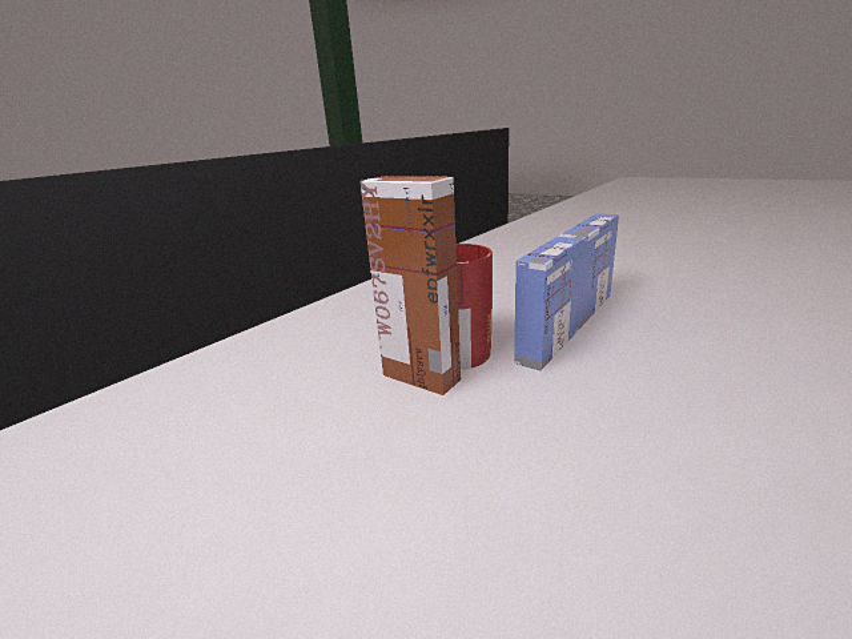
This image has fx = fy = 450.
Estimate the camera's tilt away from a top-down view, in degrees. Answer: 66
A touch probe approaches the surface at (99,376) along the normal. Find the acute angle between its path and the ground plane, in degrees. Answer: 0
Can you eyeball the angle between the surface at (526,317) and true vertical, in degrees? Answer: 0
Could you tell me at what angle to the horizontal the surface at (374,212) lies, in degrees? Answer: 90
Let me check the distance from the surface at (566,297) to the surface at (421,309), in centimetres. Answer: 11.1
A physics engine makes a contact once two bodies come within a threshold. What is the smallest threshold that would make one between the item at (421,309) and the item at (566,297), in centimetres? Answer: 4.2
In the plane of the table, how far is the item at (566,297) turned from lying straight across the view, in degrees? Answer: 54
